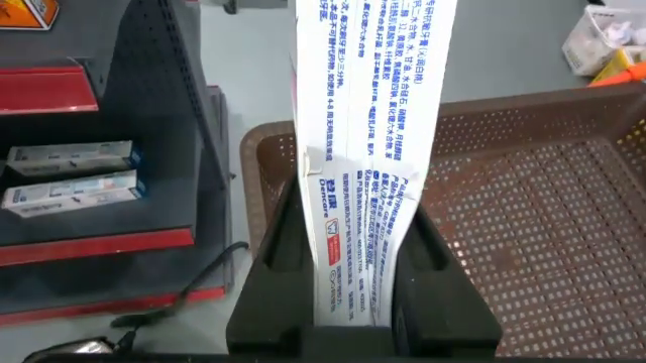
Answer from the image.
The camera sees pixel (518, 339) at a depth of 0.38 m.
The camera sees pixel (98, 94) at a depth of 0.33 m.
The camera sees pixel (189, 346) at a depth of 0.96 m.
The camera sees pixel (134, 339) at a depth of 0.97 m.
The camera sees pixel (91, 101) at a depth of 0.33 m.
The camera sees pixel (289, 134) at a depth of 0.39 m.
